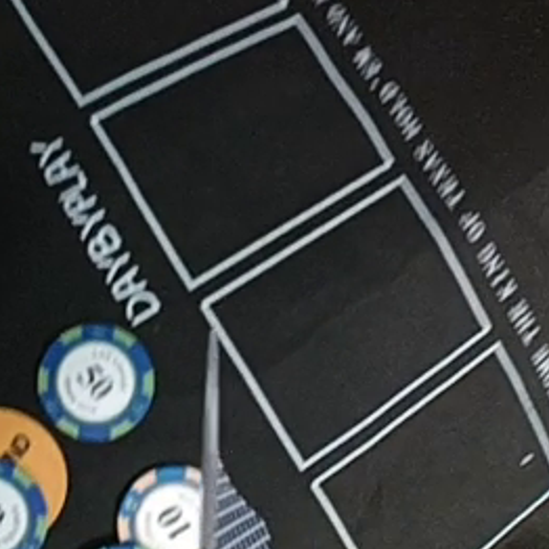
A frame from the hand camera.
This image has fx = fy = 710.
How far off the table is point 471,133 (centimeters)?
Its height is 0.0cm.
